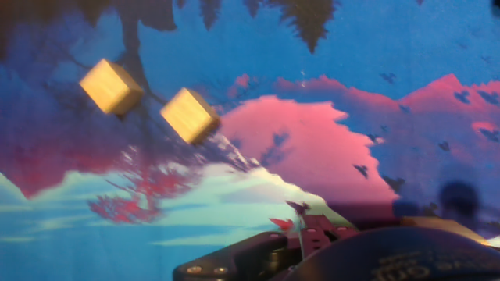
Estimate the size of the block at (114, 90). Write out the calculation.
Real size ~ 4.4 cm
Endpoints: (93, 68), (130, 108)
Size in the image = sqrt((130 - 93)**2 + (108 - 68)**2) = 54 px
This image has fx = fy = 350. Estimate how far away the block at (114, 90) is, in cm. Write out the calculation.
Distance from the camera = focal length * real size / size in the image = 350 * 4.4 / 54 = 28.5 cm
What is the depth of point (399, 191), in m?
0.283
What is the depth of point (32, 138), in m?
0.332
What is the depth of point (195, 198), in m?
0.309
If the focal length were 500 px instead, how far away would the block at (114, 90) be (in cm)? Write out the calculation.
Distance from the camera = focal length * real size / size in the image = 500 * 4.4 / 54 = 40.7 cm
